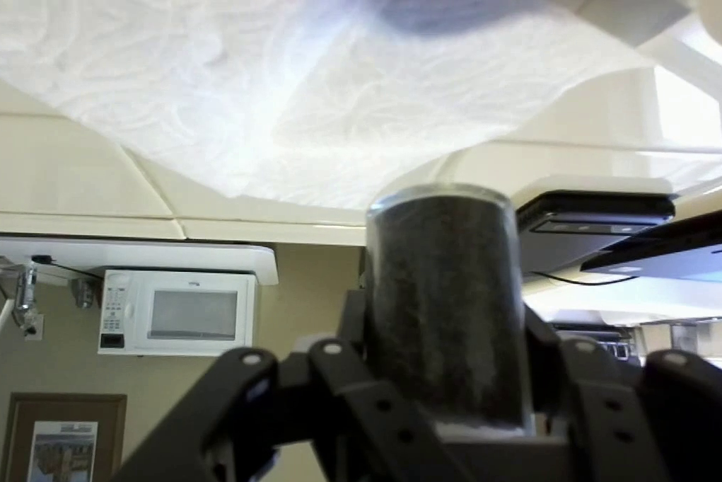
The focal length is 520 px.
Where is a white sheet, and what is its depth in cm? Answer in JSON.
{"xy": [196, 92], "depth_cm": 17.1}
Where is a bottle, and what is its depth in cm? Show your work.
Position in the image: (449, 298)
Edges: (442, 183), (449, 420)
Apparent size = √((449 - 442)² + (420 - 183)²) = 237 px
Actual size ≈ 5.8 cm
Distance = focal length × actual size / apparent size = 520 × 5.8 / 237 = 12.7 cm
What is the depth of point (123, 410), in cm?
199.0
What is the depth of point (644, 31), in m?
0.141
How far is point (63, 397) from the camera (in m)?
1.967
